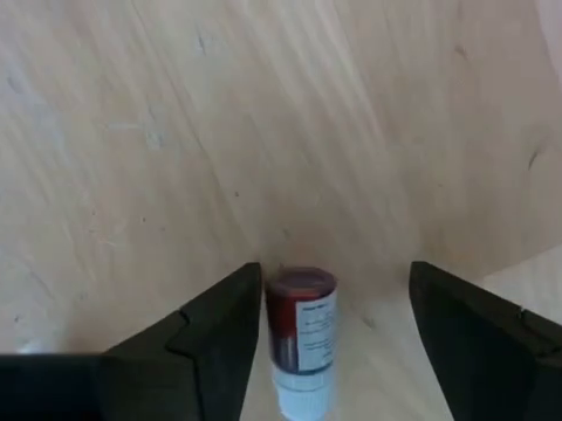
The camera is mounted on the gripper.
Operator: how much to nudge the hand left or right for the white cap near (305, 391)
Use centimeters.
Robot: left 0.9
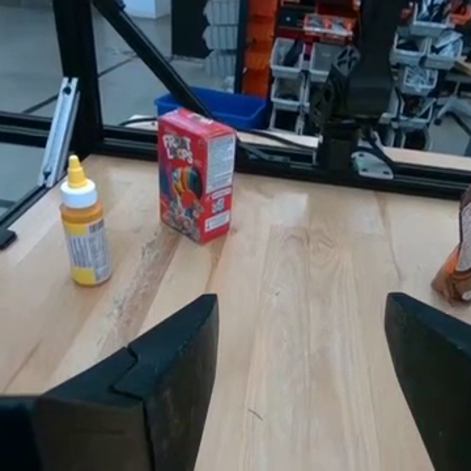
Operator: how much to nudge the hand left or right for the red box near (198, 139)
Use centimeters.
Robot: left 7.0
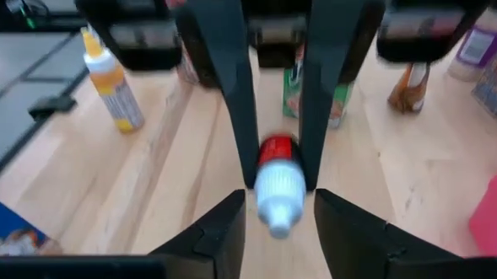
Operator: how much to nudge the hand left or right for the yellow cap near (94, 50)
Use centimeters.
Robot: left 17.3
